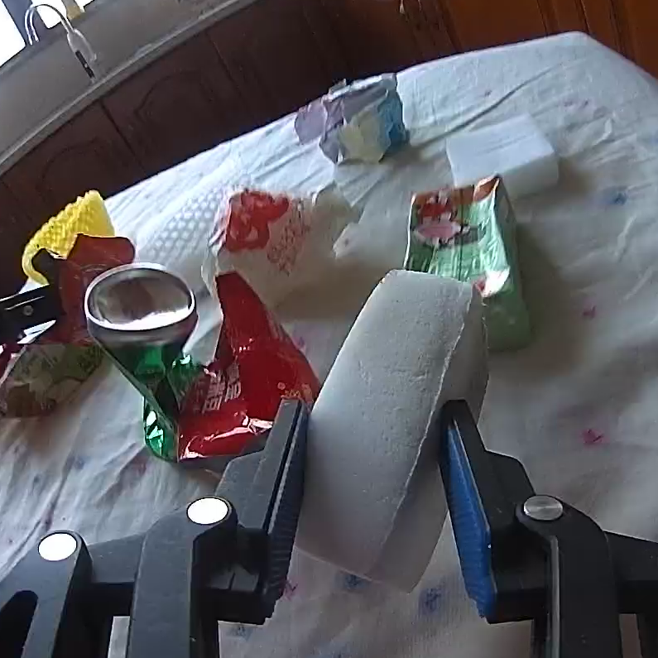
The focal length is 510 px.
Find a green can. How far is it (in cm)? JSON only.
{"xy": [143, 319], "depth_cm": 18.3}
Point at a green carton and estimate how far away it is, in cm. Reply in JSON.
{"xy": [470, 253], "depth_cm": 20.8}
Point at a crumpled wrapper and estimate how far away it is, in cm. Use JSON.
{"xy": [358, 121], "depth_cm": 32.9}
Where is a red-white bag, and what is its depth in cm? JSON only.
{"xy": [267, 237], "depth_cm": 25.9}
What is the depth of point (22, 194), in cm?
114.2
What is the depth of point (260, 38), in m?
1.333
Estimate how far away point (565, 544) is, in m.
0.065
